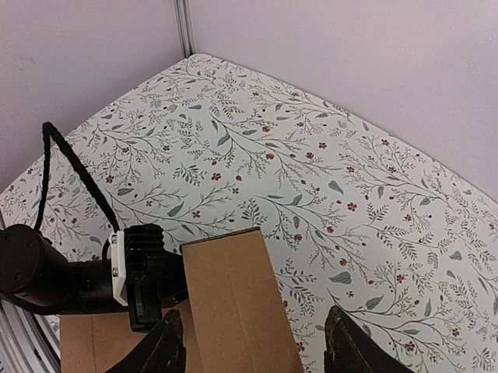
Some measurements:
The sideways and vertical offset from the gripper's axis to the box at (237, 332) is 1 centimeter left and 6 centimeters down.
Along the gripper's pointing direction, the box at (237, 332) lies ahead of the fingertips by 4 centimeters.
